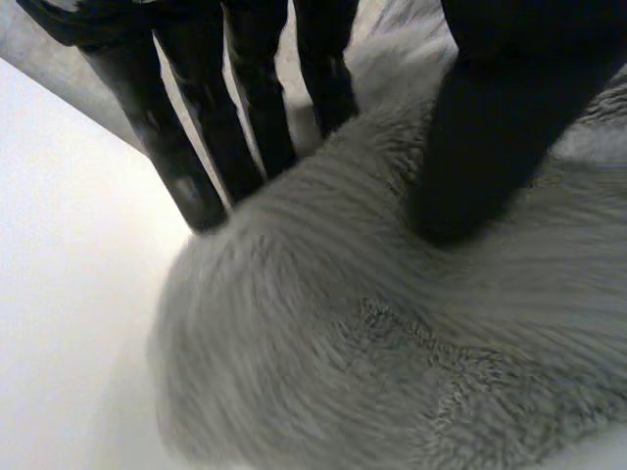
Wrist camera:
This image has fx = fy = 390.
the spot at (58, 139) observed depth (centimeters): 36.3
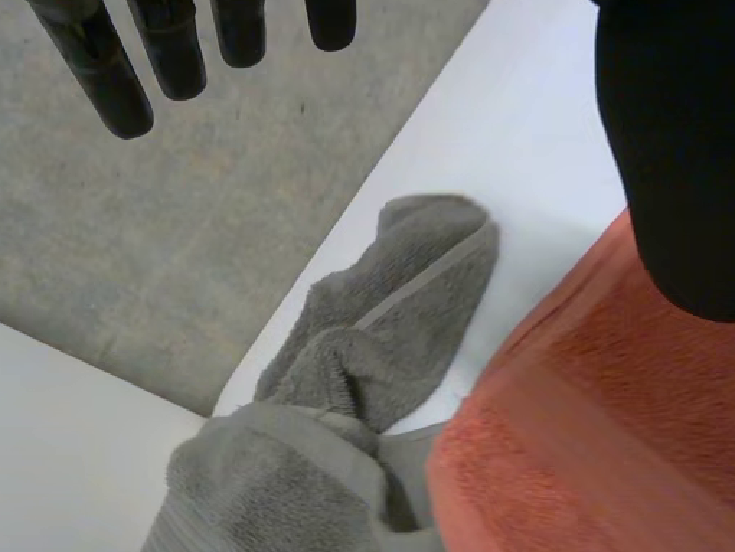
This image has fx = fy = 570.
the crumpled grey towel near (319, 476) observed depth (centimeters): 28.3
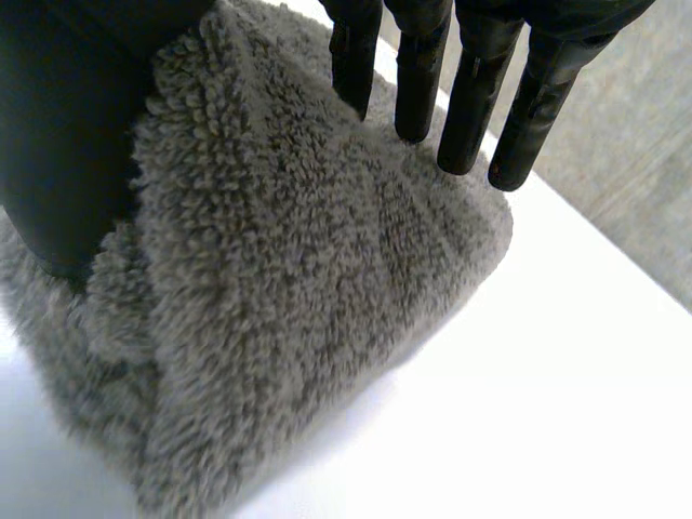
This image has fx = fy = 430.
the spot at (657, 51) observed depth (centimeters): 53.2
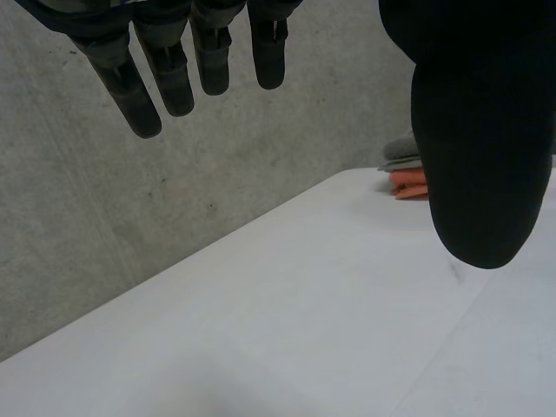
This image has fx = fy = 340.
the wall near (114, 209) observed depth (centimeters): 63.4
